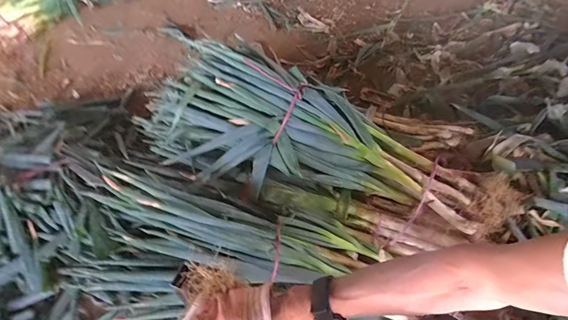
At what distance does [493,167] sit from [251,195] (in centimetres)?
67.2

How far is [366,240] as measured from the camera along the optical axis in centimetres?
87.2

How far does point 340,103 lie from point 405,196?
0.298 m

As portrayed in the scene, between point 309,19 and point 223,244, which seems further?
point 309,19

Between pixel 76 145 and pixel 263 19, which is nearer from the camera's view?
pixel 76 145

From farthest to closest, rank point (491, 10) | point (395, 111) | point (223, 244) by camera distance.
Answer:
point (491, 10)
point (395, 111)
point (223, 244)

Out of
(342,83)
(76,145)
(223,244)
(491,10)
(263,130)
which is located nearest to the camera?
(223,244)

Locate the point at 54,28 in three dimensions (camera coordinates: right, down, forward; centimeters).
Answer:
(-142.0, -81.2, 209.5)

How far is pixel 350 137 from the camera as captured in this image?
2.867ft

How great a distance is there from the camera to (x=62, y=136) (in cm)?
117.8

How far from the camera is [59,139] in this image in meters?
1.161

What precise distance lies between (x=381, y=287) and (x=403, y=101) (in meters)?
1.000

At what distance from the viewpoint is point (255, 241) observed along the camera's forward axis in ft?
2.506

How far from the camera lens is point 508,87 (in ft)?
4.112

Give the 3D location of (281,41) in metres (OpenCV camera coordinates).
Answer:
(-0.015, -0.613, 1.750)

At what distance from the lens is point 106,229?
2.973ft

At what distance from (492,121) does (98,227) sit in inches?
46.14

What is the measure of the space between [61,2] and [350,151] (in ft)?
6.925

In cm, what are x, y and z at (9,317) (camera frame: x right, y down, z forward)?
(-69.0, 39.5, 85.1)

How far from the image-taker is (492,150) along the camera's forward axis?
3.071 ft

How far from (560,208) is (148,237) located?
1031 mm

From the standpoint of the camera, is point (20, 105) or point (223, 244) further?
point (20, 105)

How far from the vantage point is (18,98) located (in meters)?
1.555
